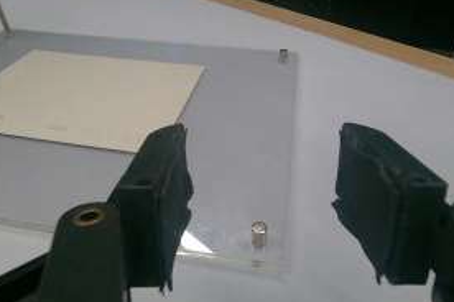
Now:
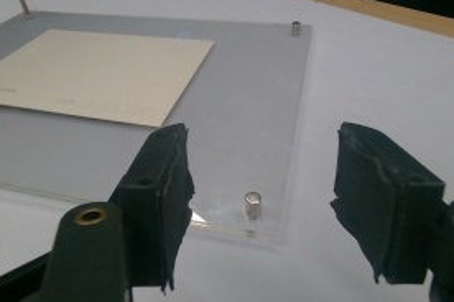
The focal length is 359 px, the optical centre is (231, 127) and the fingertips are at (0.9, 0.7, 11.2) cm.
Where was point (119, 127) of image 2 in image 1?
[115, 155]
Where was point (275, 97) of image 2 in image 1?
[266, 123]
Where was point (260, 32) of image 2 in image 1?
[250, 57]
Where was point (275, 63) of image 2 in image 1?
[264, 89]
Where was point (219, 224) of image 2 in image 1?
[226, 254]
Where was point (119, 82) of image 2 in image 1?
[111, 108]
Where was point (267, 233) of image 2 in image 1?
[273, 263]
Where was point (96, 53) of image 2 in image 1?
[84, 75]
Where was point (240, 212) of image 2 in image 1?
[247, 242]
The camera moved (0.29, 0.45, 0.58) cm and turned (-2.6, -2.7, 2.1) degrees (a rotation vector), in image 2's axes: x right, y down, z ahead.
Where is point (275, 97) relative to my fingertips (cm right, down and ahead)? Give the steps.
In image 1: (266, 123)
Lens distortion: small
Without the rotation = (266, 123) rotated by (2.6, 2.7, -2.1) degrees = (283, 105)
Disparity in x = 283 - 275 = 8 px, too small to triangulate
Depth by eye: about 26.8 cm
Right of the camera = (x - centre x) * depth / focal length = (275 - 231) * 26.8 / 359 = 3.3 cm
Down from the camera = (y - centre y) * depth / focal length = (97 - 127) * 26.8 / 359 = -2.2 cm
From the fingertips = (right, down, depth) - fingertips = (3.3, -2.2, 26.8) - (0.9, 0.7, 11.2) = (2.4, -2.9, 15.6) cm
Between the fingers? no
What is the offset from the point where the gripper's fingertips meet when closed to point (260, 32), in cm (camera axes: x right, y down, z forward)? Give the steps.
In image 1: (250, 57)
Lens distortion: small
Without the rotation = (250, 57) rotated by (2.6, 2.7, -2.1) degrees = (264, 39)
Disparity in y = 39 - 32 = 7 px, too small to triangulate
Depth by eye: about 35.7 cm
Right of the camera: about 2.9 cm
Down from the camera: about -9.6 cm
From the fingertips = (right, down, depth) - fingertips = (2.9, -9.6, 35.7) - (0.9, 0.7, 11.2) = (2.0, -10.3, 24.5) cm
Between the fingers? no
